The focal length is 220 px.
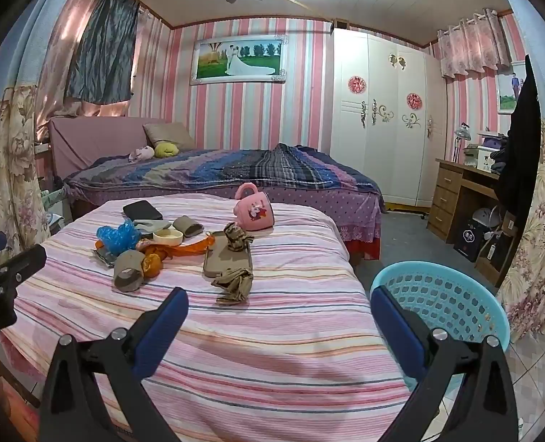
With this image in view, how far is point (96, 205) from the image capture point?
1119mm

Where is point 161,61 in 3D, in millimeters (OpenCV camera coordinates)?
(-1652, -2347, 2340)

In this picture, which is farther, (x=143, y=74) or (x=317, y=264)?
(x=143, y=74)

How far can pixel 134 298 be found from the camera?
248mm

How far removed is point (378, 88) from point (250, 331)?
8.776 ft

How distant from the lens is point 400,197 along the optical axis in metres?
2.371

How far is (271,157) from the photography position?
1.779 metres

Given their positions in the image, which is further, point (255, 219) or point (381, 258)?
point (381, 258)

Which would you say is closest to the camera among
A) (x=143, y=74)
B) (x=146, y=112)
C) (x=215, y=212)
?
(x=215, y=212)

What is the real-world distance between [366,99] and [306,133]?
0.973m

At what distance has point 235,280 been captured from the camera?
0.856 ft

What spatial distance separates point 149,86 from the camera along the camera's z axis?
2.258 meters

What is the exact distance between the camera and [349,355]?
7.36 inches

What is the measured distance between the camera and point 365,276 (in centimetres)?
115.2

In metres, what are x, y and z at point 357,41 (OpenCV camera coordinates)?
(0.954, -2.073, 1.781)

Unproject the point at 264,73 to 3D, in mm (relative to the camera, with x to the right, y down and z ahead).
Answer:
(-127, -1979, 2508)

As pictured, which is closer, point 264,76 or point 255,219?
point 255,219

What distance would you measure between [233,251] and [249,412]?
27.5cm

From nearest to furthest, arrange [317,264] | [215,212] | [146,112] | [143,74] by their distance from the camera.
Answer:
[317,264] → [215,212] → [143,74] → [146,112]

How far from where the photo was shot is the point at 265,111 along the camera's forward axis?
271.7cm

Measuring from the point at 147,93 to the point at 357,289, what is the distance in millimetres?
3235

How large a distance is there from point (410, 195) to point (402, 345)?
2.838 metres

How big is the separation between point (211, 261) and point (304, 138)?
9.132 feet
